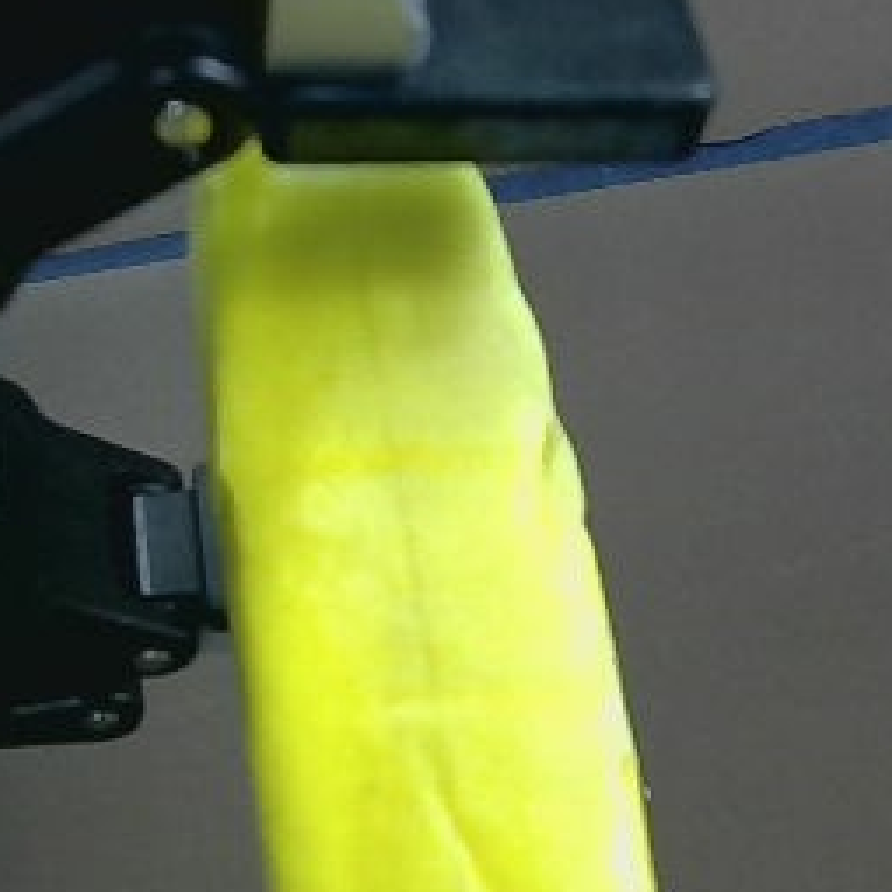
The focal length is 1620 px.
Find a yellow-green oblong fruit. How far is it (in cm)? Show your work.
Pixel: (439, 732)
Edges: (259, 791), (632, 735)
Apparent size = √((632 - 259)² + (791 - 735)²) = 377 px
Real size ≈ 3.0 cm
Distance from the camera = focal length × real size / apparent size = 1620 × 3.0 / 377 = 12.9 cm
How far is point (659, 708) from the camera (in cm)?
43.5
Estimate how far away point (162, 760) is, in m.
0.52
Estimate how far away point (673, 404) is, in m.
0.45
